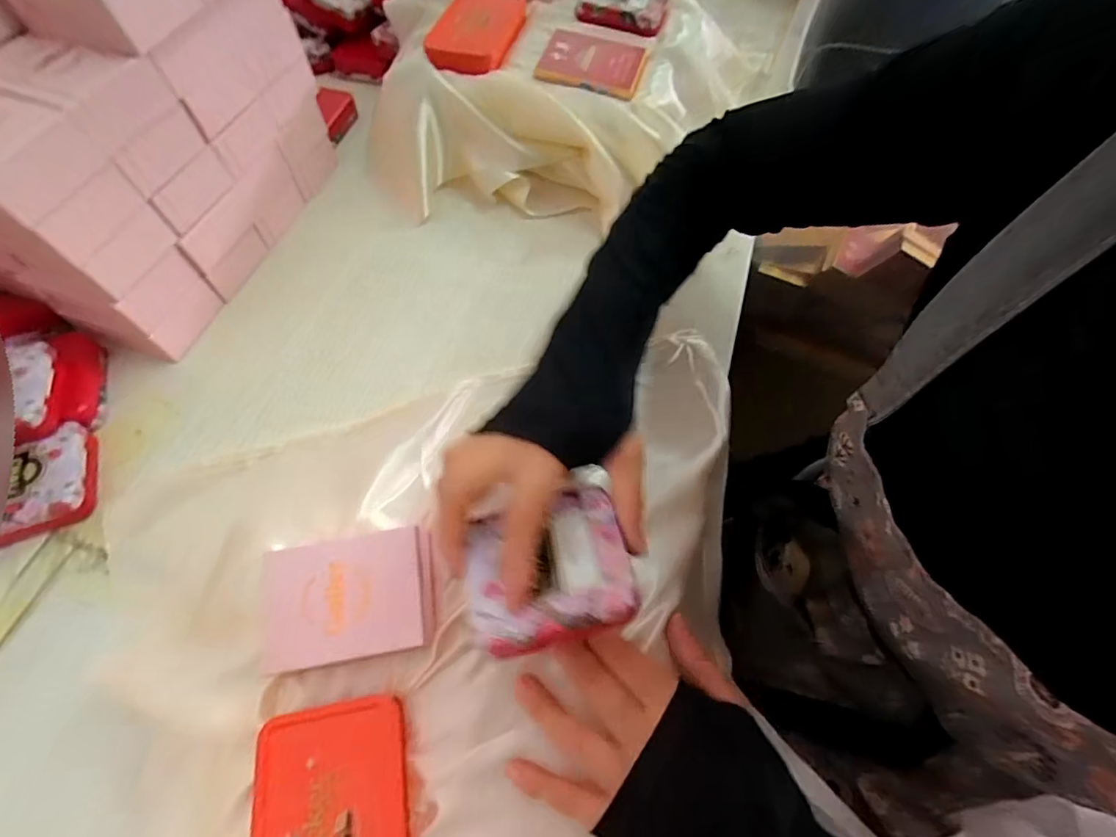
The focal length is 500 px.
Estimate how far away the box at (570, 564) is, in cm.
25.7
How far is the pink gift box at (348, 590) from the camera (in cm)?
28.8
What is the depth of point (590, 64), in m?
0.471
